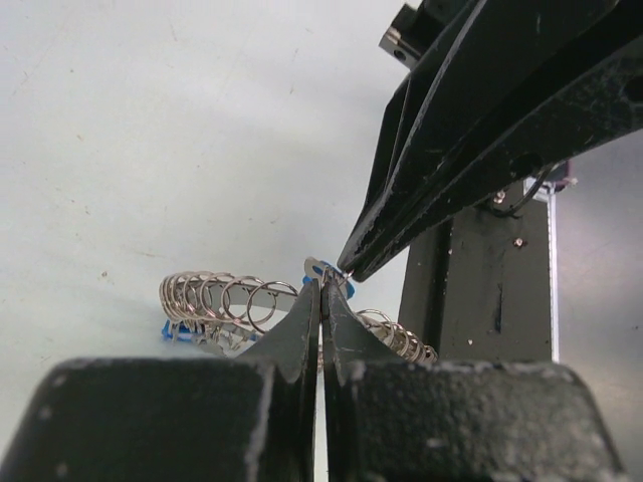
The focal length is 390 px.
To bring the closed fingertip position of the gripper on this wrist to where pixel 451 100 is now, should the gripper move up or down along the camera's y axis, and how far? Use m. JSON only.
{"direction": "up", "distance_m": 0.059}

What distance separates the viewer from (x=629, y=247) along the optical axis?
0.47 meters

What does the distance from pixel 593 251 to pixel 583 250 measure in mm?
14

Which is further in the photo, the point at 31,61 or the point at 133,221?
the point at 31,61

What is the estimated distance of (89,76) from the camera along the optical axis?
0.38 metres

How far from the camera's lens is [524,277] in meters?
0.41

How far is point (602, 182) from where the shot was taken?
1.649 ft

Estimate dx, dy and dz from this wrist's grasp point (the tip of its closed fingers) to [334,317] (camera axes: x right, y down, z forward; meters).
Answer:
(0.004, 0.002, -0.043)

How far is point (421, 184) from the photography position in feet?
0.43

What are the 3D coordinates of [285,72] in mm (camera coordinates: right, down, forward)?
(-44, -194, 441)

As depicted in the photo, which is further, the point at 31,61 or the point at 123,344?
the point at 31,61

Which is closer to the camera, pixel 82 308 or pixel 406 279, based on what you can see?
pixel 82 308

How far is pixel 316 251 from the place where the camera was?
366 millimetres

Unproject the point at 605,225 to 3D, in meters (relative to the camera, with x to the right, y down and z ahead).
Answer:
(0.342, -0.023, 0.474)

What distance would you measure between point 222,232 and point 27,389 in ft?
0.58

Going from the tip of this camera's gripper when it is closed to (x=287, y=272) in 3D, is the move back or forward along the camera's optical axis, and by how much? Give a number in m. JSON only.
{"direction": "forward", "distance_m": 0.201}

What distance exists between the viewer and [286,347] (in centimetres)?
8.6

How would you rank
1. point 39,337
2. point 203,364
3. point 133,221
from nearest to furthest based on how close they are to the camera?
1. point 203,364
2. point 39,337
3. point 133,221

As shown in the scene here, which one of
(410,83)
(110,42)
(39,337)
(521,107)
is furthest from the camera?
(110,42)

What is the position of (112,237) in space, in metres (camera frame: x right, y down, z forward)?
(-0.176, -0.006, 0.322)

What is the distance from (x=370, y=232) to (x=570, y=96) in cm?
7.4

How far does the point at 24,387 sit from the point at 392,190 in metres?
0.29

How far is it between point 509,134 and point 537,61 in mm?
21

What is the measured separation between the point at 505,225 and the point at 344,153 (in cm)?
19.6

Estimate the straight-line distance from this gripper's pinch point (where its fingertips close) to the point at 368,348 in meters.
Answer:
0.07

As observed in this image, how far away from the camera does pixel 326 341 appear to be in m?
0.09

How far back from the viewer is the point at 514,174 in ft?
0.39
